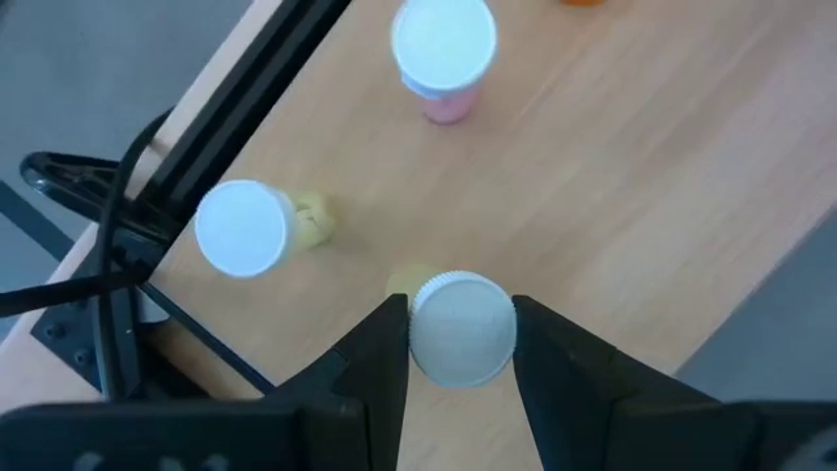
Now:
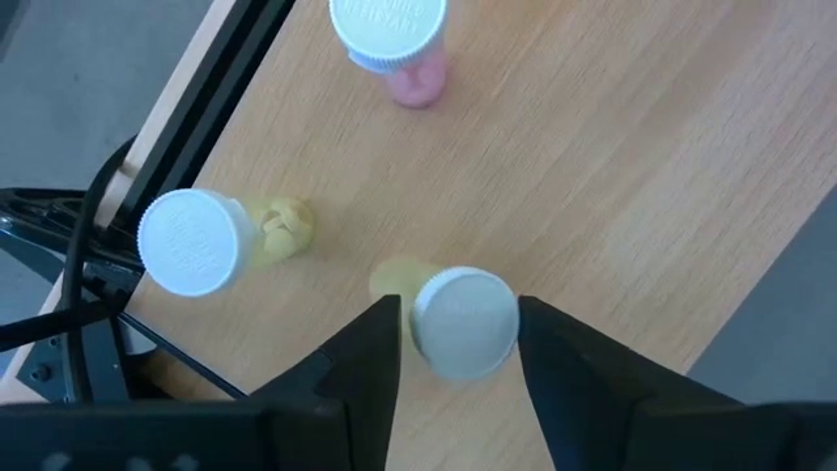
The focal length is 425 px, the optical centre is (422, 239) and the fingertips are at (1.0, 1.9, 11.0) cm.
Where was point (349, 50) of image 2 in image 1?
[402, 74]
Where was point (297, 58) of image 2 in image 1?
[340, 64]
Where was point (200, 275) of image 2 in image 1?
[248, 259]
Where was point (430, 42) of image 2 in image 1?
[477, 78]
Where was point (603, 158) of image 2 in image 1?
[612, 184]
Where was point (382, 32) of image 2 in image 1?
[435, 63]
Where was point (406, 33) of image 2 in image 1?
[456, 67]
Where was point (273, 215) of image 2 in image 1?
[303, 207]
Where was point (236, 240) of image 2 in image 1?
[284, 231]
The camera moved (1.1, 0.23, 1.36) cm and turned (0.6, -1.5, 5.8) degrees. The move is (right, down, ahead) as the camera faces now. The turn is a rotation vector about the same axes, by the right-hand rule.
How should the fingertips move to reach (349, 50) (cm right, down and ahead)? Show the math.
Match in image 1: (402, 74)
Lens distortion: small
With the camera's turn undone = (402, 74) rotated by (-0.6, 1.5, -5.8) degrees = (397, 82)
Parallax in x = 397 - 349 = 48 px
Pixels from centre = 397 - 422 = -25 px
Depth = (focal length * move right - pixels from centre * move ahead) / parallax = (425 * 1.1 - (-25) * 1.36) / 48 = (467.5 - (-34)) / 48 = 501.5 / 48 = 10.4 cm
Right of the camera = (x - centre x) * depth / focal length = (349 - 422) * 10.4 / 425 = -1.8 cm
Down from the camera = (y - centre y) * depth / focal length = (50 - 239) * 10.4 / 425 = -4.6 cm
Offset = (right, down, depth) - fingertips = (-1.8, -4.6, 10.4) - (1.0, 1.9, 11.0) = (-2.8, -6.5, -0.6) cm
Between the fingers? no
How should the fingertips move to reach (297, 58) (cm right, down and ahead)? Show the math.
Match in image 1: (340, 64)
Lens distortion: small
With the camera's turn undone = (340, 64) rotated by (-0.6, 1.5, -5.8) degrees = (335, 79)
Parallax in x = 335 - 297 = 38 px
Pixels from centre = 335 - 422 = -87 px
Depth = (focal length * move right - pixels from centre * move ahead) / parallax = (425 * 1.1 - (-87) * 1.36) / 38 = (467.5 - (-118.32)) / 38 = 585.82 / 38 = 15.4 cm
Right of the camera = (x - centre x) * depth / focal length = (297 - 422) * 15.4 / 425 = -4.5 cm
Down from the camera = (y - centre y) * depth / focal length = (58 - 239) * 15.4 / 425 = -6.6 cm
Offset = (right, down, depth) - fingertips = (-4.5, -6.6, 15.4) - (1.0, 1.9, 11.0) = (-5.5, -8.5, 4.4) cm
Between the fingers? no
